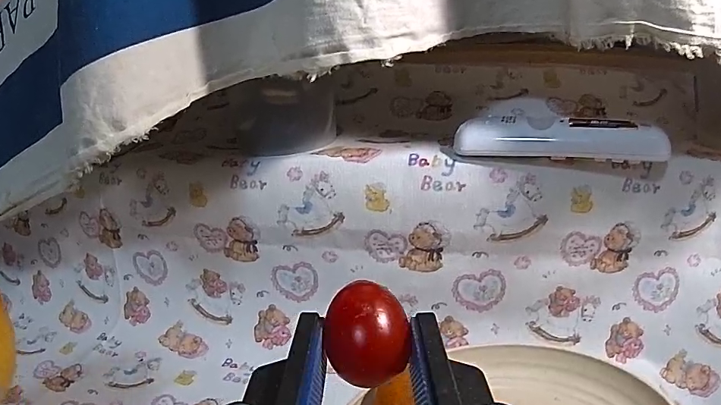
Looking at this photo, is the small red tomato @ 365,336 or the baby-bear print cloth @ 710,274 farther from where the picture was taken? The baby-bear print cloth
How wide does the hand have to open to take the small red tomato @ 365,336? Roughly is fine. 2 cm
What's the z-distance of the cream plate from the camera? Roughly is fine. 25 cm
